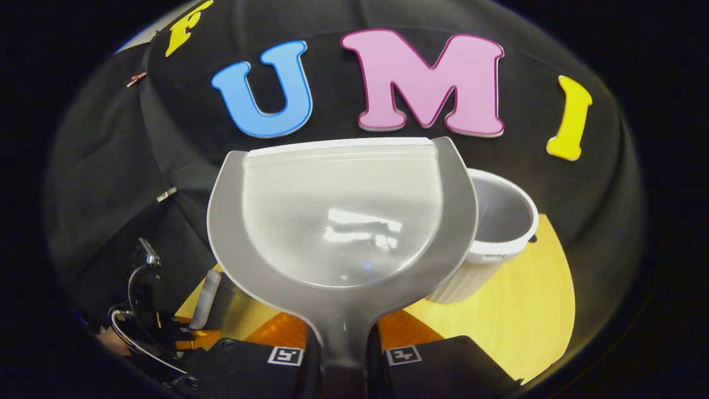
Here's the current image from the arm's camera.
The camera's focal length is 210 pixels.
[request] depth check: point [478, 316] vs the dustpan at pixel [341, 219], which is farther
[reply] Point [478, 316]
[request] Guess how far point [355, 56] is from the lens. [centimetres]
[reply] 35.1 cm
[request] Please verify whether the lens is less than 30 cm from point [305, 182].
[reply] Yes
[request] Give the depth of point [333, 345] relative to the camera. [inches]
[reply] 3.0 in
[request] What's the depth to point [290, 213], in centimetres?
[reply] 14.6 cm
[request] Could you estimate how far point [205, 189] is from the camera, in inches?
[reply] 24.8 in
